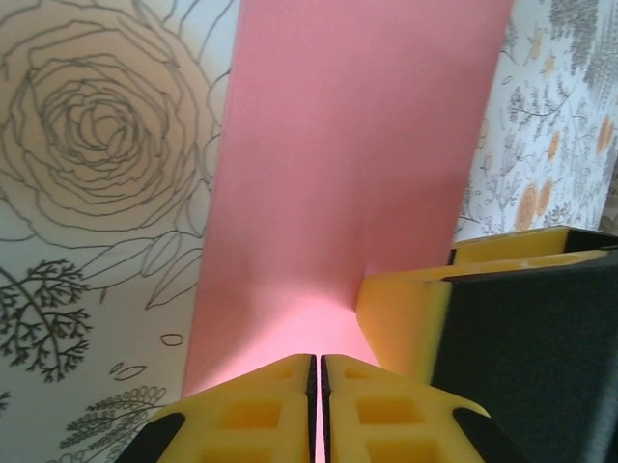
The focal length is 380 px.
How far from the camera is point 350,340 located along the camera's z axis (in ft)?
0.439

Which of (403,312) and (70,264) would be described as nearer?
(70,264)

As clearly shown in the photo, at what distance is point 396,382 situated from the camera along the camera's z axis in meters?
0.073

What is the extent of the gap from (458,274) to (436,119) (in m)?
0.072

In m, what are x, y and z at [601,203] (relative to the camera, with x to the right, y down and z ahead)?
(0.374, -0.038, 0.482)

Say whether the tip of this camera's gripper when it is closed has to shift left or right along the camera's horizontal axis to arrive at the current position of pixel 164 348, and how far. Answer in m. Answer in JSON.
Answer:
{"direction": "left", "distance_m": 0.035}

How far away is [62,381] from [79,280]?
0.020 m

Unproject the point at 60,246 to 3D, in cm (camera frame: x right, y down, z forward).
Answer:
(-4.4, 0.2, 6.5)

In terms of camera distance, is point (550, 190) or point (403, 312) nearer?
point (403, 312)

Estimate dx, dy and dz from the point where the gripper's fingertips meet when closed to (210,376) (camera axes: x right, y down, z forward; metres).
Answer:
(-0.028, 0.002, 0.001)

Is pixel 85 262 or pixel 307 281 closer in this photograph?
pixel 85 262

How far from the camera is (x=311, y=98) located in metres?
0.097

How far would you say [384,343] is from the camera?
0.345 ft

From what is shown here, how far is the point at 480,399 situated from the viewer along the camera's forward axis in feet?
0.272

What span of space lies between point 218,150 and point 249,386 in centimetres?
4.9

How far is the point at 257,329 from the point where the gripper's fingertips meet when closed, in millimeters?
20

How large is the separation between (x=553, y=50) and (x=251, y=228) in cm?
22.7

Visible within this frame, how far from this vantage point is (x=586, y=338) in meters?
0.072

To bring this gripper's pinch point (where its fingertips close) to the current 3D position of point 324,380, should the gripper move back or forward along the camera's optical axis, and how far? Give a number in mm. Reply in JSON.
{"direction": "back", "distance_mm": 19}

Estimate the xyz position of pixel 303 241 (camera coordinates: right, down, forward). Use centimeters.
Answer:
(-0.2, 0.3, 10.7)

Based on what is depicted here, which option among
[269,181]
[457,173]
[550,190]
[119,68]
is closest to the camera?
[119,68]

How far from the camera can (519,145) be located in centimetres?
21.4

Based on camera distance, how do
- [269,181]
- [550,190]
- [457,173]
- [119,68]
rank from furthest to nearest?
[550,190] > [457,173] > [269,181] > [119,68]

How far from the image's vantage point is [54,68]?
0.191 feet

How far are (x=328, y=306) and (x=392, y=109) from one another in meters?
0.066

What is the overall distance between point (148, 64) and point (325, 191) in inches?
2.21

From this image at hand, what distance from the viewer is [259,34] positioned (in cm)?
8.2
